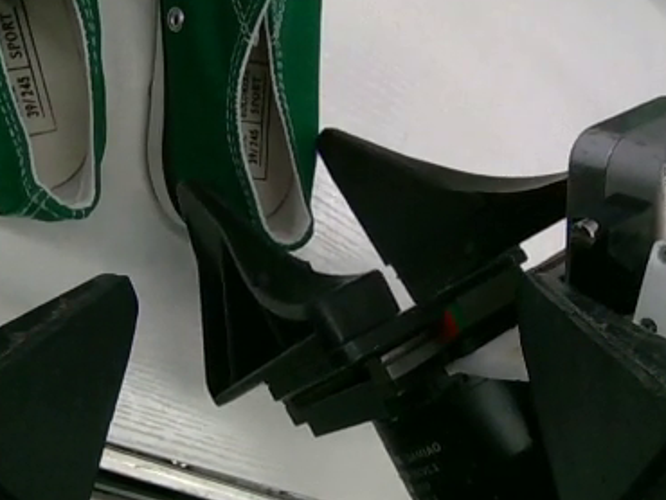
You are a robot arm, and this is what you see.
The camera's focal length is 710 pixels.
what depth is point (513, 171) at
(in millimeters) 408 millimeters
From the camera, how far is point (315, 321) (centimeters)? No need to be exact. 17 centimeters
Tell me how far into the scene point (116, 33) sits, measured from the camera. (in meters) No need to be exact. 0.28 meters
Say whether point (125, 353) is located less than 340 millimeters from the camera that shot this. yes
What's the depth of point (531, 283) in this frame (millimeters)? 140 millimeters
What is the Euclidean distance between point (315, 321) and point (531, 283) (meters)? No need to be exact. 0.05 meters
